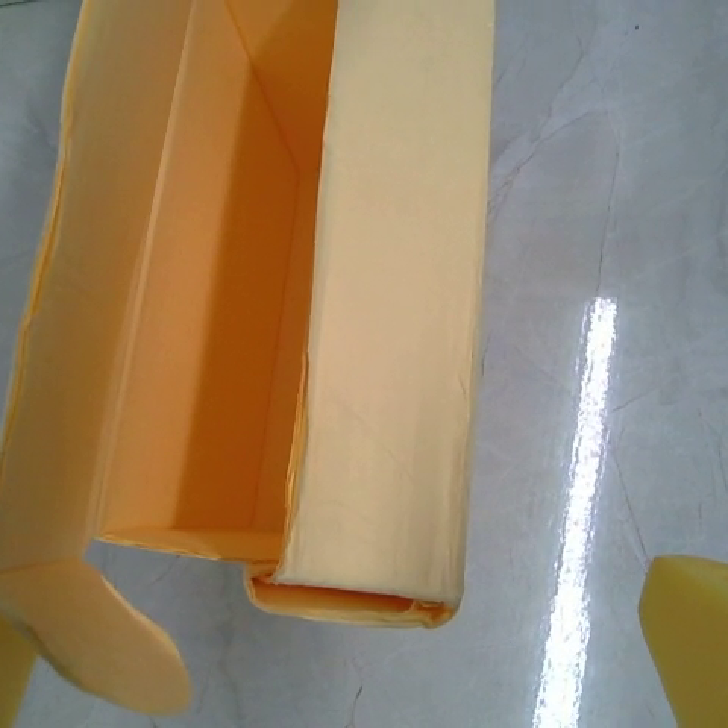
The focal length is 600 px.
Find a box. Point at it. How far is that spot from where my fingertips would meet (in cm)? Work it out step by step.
Where the fingertips would meet: pixel (342, 591), depth ≈ 9.3 cm
Box: pixel (392, 304), depth ≈ 11.2 cm
Forward = object depth − fingertip depth = 11.2 − 9.3 = 1.9 cm
Right of the fingertips ≈ 0.9 cm
Down from the fingertips ≈ -4.7 cm
Straight-line distance = √(forward² + right² + down²) = √(1.9² + 0.9² + (-4.7)²) = 5.1 cm
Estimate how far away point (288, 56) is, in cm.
17.5
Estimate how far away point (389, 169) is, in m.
0.120
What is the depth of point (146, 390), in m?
0.130
